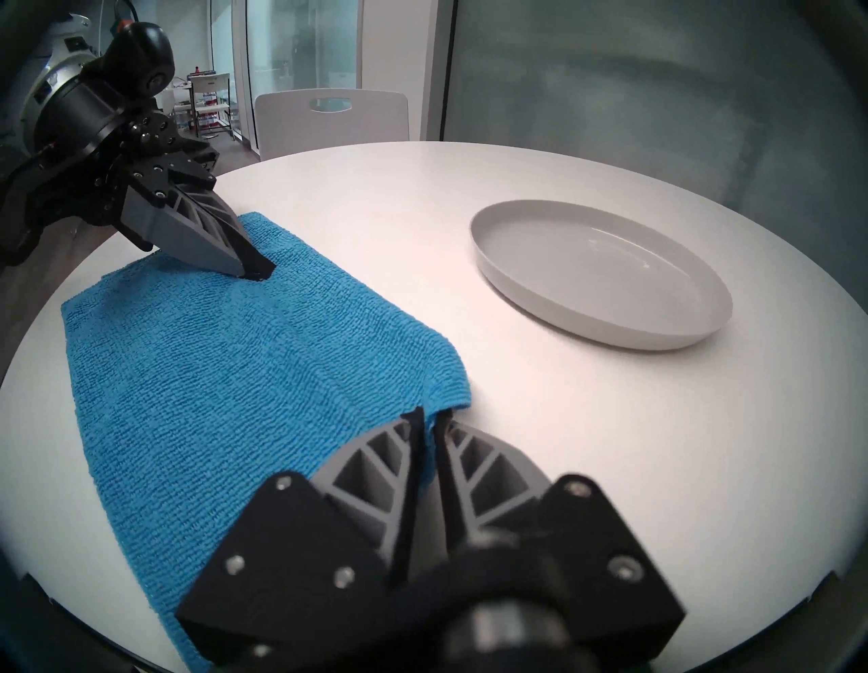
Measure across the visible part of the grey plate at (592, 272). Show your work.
Physical size ≈ 17.3 cm
Opposite edges: (472, 236), (730, 315)
Size in the image = √((730 - 472)² + (315 - 236)²) = 270 px
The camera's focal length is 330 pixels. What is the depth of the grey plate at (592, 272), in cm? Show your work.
Depth = focal length × physical size / size in the image = 330 × 17.3 / 270 = 21.1 cm
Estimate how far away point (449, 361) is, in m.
0.134
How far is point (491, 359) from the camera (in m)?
0.158
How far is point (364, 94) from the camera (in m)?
0.882
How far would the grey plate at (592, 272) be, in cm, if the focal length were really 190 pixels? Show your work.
Depth = focal length × physical size / size in the image = 190 × 17.3 / 270 = 12.2 cm
